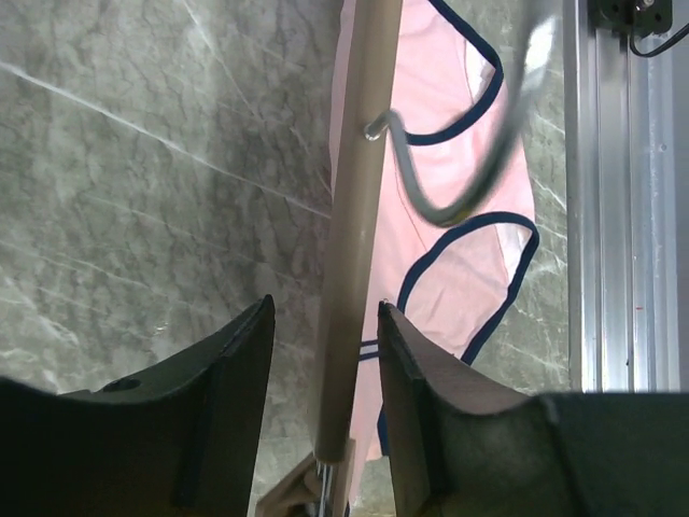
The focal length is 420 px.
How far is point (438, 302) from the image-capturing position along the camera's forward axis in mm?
259

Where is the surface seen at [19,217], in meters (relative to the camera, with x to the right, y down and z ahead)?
(-0.158, -0.022, 0.204)

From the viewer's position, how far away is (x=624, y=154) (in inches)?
12.16

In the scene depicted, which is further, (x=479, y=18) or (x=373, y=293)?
(x=479, y=18)

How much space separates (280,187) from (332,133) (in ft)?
0.15

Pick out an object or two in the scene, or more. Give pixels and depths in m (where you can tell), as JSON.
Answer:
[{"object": "silver hook", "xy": [487, 181]}, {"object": "underwear", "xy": [453, 259], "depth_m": 0.263}, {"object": "clip", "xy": [312, 493]}, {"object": "bar", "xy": [352, 248], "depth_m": 0.134}]

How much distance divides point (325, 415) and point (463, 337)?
150 millimetres

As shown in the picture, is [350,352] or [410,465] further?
[350,352]

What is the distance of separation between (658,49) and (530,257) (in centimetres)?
17.2

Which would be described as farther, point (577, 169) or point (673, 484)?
point (577, 169)

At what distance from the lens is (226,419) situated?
0.09 meters

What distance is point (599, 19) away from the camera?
0.30 metres

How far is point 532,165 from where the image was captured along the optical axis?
11.28 inches

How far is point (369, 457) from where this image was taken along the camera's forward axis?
24.6 cm

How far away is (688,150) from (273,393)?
35.9 cm

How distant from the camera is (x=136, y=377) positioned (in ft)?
0.27

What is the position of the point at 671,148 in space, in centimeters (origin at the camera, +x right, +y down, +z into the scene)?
(25.2, -8.7, 32.0)

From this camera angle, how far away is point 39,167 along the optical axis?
20.7 cm
